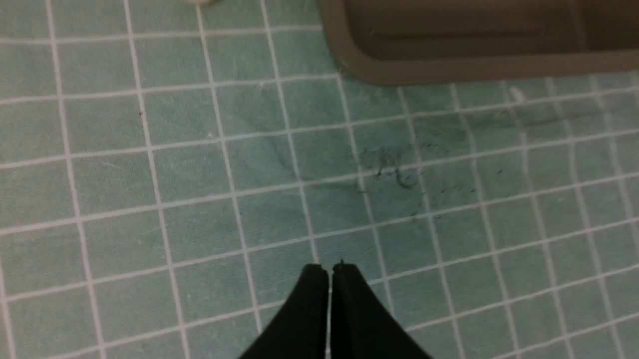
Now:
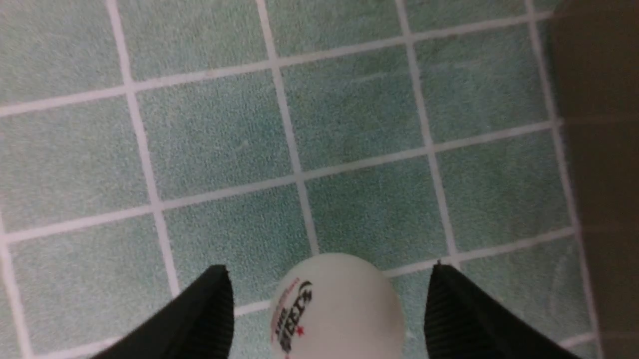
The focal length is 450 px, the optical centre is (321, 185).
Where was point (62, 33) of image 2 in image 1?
out of view
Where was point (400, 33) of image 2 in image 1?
out of view
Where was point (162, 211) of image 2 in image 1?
out of view
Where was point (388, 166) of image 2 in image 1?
out of view
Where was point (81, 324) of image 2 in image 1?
out of view
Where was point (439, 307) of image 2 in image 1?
on the gripper
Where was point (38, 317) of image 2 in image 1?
out of view
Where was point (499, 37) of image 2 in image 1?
out of view
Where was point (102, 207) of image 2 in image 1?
out of view
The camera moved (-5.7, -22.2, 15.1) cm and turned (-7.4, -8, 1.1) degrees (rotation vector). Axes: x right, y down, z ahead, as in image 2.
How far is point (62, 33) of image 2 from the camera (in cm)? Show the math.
In image 1: out of view, so can't triangulate
Estimated depth ≈ 14.8 cm
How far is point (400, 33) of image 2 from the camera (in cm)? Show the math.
In image 1: out of view, so can't triangulate
Estimated depth ≈ 16.3 cm
